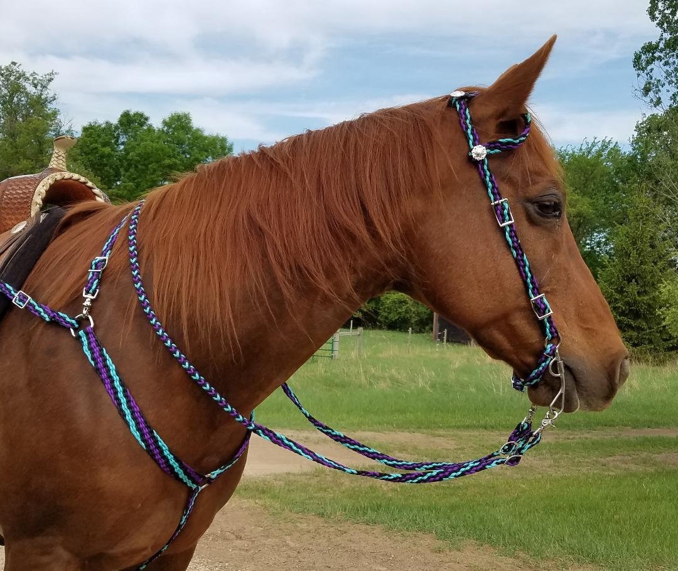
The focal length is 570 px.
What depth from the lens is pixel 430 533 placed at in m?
5.18

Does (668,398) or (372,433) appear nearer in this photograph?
(372,433)

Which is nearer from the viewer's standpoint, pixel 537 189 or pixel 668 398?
pixel 537 189

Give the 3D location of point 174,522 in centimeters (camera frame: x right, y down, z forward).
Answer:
(-54, 78, 189)

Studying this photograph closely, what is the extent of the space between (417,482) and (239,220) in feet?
3.73

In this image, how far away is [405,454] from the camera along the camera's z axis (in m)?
7.88

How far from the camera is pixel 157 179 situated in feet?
111

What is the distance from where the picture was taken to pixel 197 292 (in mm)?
1858

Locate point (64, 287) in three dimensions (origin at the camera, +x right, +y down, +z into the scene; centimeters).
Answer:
(-93, 1, 196)

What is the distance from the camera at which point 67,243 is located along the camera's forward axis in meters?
2.17

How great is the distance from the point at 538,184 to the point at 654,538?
4410mm

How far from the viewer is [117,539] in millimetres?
1779

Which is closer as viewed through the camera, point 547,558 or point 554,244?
point 554,244

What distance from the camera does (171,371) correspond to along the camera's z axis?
183 centimetres

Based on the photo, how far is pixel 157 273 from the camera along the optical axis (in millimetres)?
1886

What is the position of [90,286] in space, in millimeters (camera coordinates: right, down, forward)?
(-813, 3, 1873)

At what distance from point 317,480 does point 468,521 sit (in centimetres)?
216

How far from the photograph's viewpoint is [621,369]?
5.84 feet

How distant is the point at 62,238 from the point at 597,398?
78.6 inches

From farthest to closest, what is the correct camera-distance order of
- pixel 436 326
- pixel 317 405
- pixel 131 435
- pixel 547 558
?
pixel 436 326, pixel 317 405, pixel 547 558, pixel 131 435

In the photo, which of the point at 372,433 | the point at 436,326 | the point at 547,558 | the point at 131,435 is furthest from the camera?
the point at 436,326

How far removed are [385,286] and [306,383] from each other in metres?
12.1

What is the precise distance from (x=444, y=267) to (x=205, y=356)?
2.70 ft
